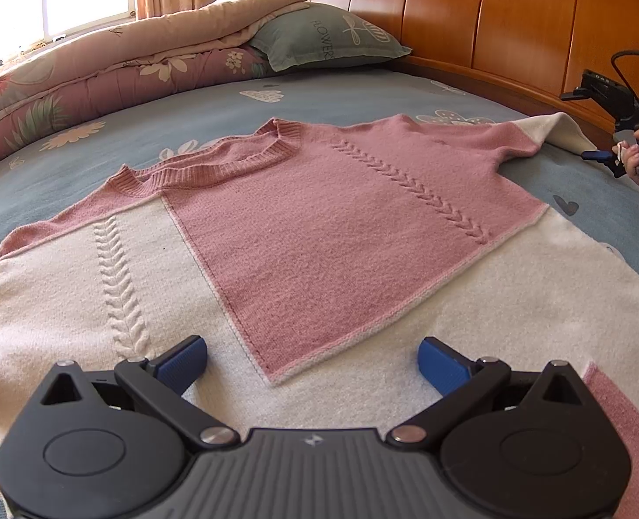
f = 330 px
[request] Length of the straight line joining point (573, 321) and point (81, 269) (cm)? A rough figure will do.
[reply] 32
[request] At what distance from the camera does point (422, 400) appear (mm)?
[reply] 123
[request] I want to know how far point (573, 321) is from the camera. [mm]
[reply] 153
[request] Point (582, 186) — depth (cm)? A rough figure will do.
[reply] 31
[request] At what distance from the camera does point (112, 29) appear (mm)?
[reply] 514
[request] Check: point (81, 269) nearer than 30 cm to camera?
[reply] Yep
